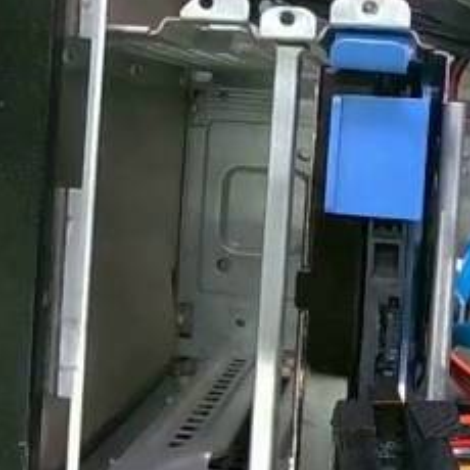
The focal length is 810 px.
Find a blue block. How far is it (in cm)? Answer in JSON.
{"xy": [377, 133], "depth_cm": 17.7}
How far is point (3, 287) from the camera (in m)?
0.167
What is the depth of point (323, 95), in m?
0.179
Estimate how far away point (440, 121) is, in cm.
18.8
